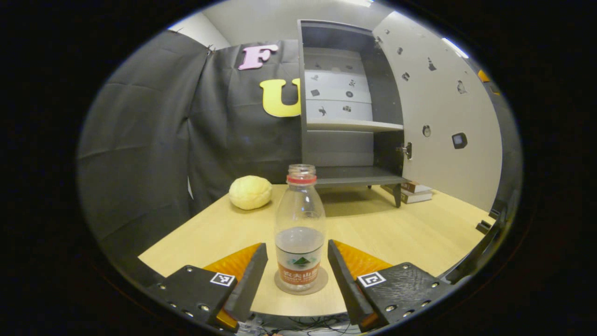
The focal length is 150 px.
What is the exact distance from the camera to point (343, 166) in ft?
2.131

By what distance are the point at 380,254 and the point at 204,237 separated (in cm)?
46.1

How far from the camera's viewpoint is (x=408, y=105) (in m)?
0.334

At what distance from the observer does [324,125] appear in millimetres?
440

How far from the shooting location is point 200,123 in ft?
2.454

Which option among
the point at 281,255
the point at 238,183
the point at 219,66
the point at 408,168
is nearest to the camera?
the point at 281,255

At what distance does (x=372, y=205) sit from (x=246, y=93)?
92.9cm

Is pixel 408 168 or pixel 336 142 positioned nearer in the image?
pixel 408 168

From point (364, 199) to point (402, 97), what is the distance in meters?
0.473

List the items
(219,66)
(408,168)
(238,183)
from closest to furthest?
(408,168), (238,183), (219,66)

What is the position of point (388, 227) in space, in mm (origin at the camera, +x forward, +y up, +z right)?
(352, -193, 270)

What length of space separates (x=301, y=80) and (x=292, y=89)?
44.9 centimetres

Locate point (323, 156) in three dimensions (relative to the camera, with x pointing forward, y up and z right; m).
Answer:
(0.644, 0.066, 0.116)

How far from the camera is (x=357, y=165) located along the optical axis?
657mm

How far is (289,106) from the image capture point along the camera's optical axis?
73.6cm

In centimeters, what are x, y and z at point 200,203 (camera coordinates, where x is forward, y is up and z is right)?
(84.8, -26.6, -67.1)

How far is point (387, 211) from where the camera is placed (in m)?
0.446

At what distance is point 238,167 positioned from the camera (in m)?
0.812

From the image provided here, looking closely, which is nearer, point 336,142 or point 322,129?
point 322,129

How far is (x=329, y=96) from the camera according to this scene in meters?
0.624

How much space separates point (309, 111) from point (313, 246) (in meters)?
0.640

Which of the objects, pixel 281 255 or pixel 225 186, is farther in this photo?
pixel 225 186

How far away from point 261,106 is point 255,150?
286 millimetres
